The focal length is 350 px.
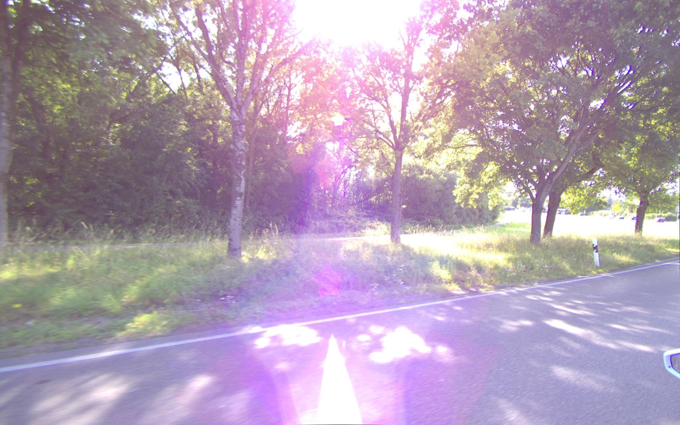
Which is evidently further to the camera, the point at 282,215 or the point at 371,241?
the point at 282,215

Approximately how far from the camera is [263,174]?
2225 cm

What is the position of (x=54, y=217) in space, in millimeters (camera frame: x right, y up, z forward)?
(-11461, -100, 13861)

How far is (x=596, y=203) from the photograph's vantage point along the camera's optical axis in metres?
29.4

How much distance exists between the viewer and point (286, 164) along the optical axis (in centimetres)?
2518

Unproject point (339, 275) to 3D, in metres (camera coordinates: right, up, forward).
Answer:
(-0.06, -1.32, 7.90)

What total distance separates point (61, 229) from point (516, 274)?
1709 cm

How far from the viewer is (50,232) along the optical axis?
1382 centimetres

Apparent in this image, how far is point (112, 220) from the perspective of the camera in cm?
1621

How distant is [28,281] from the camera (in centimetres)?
601

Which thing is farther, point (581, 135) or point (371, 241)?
point (581, 135)

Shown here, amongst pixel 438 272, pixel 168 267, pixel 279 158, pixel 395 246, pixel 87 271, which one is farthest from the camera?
pixel 279 158

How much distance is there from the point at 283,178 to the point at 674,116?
1877 centimetres

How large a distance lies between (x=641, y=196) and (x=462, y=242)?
27186 mm

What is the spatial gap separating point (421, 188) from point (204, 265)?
36.8 meters

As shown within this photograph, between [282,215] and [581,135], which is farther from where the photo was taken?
[282,215]

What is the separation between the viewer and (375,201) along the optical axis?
40.1 m

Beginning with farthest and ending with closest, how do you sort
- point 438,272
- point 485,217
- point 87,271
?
1. point 485,217
2. point 438,272
3. point 87,271

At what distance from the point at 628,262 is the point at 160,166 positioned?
1991 cm

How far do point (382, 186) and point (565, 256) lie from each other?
2722 cm

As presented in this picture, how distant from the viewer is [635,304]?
636 cm

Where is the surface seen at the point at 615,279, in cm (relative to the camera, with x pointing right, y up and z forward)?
(718, -163, 918)

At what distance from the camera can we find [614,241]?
58.7 ft
